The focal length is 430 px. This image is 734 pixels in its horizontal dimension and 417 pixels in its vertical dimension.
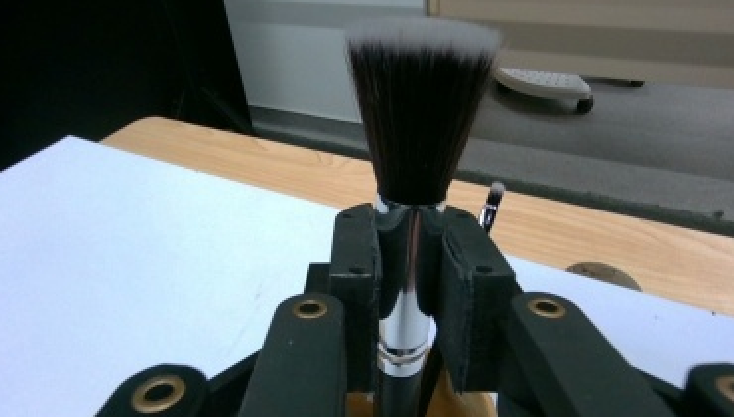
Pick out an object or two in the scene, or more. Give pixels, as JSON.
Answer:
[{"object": "makeup brush", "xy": [421, 116]}]

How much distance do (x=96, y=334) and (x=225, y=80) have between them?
1.338 meters

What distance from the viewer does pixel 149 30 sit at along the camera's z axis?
131.9 cm

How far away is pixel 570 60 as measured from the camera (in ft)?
3.968

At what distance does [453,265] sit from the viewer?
0.084 m

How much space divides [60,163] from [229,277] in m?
0.277

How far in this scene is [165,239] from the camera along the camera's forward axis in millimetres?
331

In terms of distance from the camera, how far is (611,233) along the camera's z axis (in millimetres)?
322

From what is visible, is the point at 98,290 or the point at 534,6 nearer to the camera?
the point at 98,290

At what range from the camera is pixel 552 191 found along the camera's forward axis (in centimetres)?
132.8

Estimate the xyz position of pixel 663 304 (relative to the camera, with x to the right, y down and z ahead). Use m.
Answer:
(0.170, 0.055, 0.246)

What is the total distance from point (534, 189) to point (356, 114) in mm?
655

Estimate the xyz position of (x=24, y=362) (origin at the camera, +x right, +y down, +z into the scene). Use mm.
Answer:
(-203, 92, 252)

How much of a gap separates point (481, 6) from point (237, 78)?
2.663 ft

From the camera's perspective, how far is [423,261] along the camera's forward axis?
9.3 cm

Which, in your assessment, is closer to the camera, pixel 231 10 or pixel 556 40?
pixel 556 40

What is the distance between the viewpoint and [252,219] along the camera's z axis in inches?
13.43
